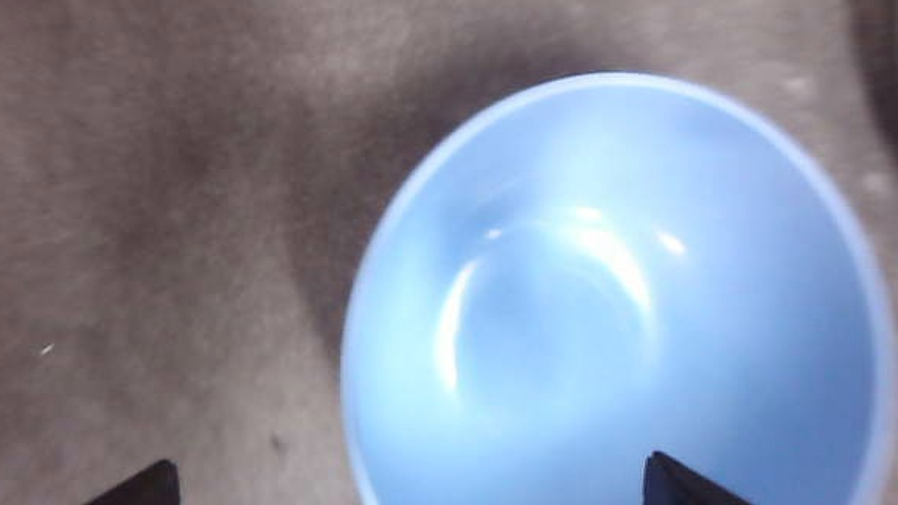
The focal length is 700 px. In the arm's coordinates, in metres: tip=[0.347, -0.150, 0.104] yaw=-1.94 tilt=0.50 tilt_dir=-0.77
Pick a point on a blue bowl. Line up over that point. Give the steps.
Blue bowl: pixel (617, 274)
Going straight down, the gripper lands at: (386, 455)
Gap right in the image ≈ 0.074 m
Gap up in the image ≈ 0.048 m
Image right, in the arm's axes = (cos(yaw), sin(yaw)) = (cos(-1.94), sin(-1.94)) = (-0.361, -0.933)
Image up, in the arm's axes = (-sin(yaw), cos(yaw)) = (0.933, -0.361)
Move = gap right × image right + gap up × image up = 0.074 × (-0.361, -0.933) + 0.048 × (0.933, -0.361) = (0.018, -0.086) m
New position = tip + move = (0.347, -0.150) + (0.018, -0.086) = (0.365, -0.236) m
Distance to move = √(0.018² + (-0.086)²) = 0.088 m
Lined up before moving (within 0.02 m)? 0.088 ≥ 0.02, so no
